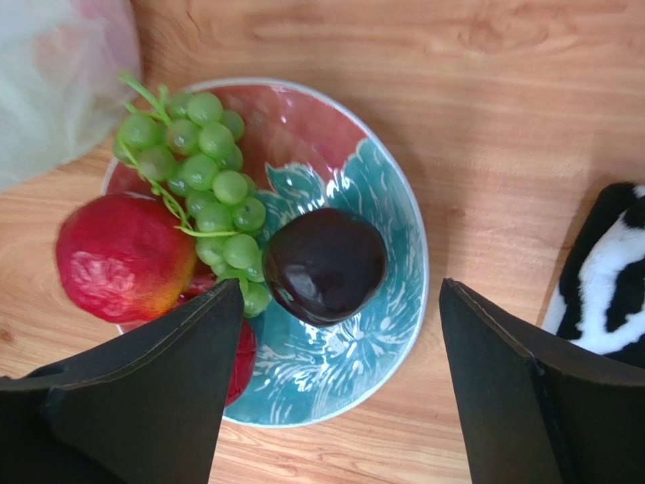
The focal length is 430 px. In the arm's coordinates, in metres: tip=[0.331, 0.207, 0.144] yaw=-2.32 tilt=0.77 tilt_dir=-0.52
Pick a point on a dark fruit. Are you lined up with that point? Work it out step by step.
Dark fruit: at (324, 254)
Spot straight below the gripper: (370, 257)
Offset right in the picture ≈ -0.020 m
Offset up in the picture ≈ 0.004 m
Picture right, in the arm's axes = (cos(yaw), sin(yaw)) = (cos(-2.32), sin(-2.32)) = (-0.681, -0.732)
Picture up, in the arm's axes = (-sin(yaw), cos(yaw)) = (0.732, -0.681)
Move = offset right × picture right + offset up × picture up = -0.020 × (-0.681, -0.732) + 0.004 × (0.732, -0.681) = (0.017, 0.012) m
Target = tip + move = (0.331, 0.207) + (0.017, 0.012) = (0.348, 0.219) m
Length of the move = √(0.017² + 0.012²) = 0.021 m
Lined up (within 0.02 m)? 0.021 ≥ 0.02, so no
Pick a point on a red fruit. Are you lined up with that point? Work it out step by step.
Red fruit: at (127, 256)
Spot straight below the gripper: (370, 257)
Offset right in the picture ≈ -0.121 m
Offset up in the picture ≈ 0.001 m
Picture right, in the arm's axes = (cos(yaw), sin(yaw)) = (cos(-2.32), sin(-2.32)) = (-0.681, -0.732)
Picture up, in the arm's axes = (-sin(yaw), cos(yaw)) = (0.732, -0.681)
Move = offset right × picture right + offset up × picture up = -0.121 × (-0.681, -0.732) + 0.001 × (0.732, -0.681) = (0.083, 0.088) m
Target = tip + move = (0.331, 0.207) + (0.083, 0.088) = (0.414, 0.295) m
Length of the move = √(0.083² + 0.088²) = 0.121 m
Lined up (within 0.02 m)? 0.121 ≥ 0.02, so no
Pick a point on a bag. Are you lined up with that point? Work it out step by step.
Bag: at (22, 95)
Spot straight below the gripper: (370, 257)
Offset right in the picture ≈ -0.160 m
Offset up in the picture ≈ 0.079 m
Picture right, in the arm's axes = (cos(yaw), sin(yaw)) = (cos(-2.32), sin(-2.32)) = (-0.681, -0.732)
Picture up, in the arm's axes = (-sin(yaw), cos(yaw)) = (0.732, -0.681)
Move = offset right × picture right + offset up × picture up = -0.160 × (-0.681, -0.732) + 0.079 × (0.732, -0.681) = (0.167, 0.063) m
Target = tip + move = (0.331, 0.207) + (0.167, 0.063) = (0.498, 0.270) m
Length of the move = √(0.167² + 0.063²) = 0.178 m
Lined up (within 0.02 m)? 0.178 ≥ 0.02, so no
